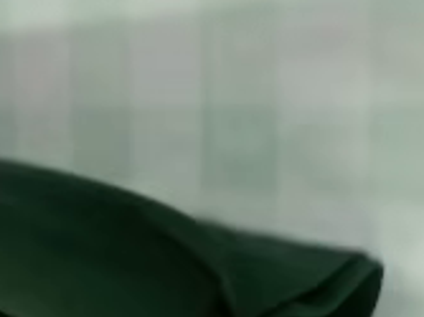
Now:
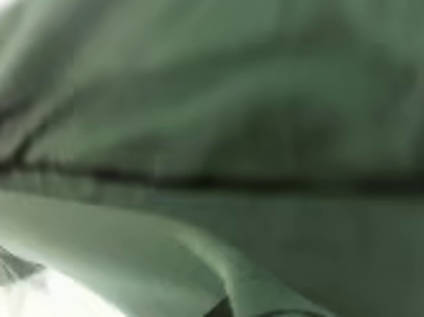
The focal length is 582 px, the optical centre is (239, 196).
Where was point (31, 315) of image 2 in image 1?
out of view
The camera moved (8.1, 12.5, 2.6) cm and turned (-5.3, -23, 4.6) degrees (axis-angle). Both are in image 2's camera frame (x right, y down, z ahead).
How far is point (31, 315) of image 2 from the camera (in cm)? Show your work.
In image 1: out of view, so can't triangulate
Depth by eye ≈ 62.7 cm
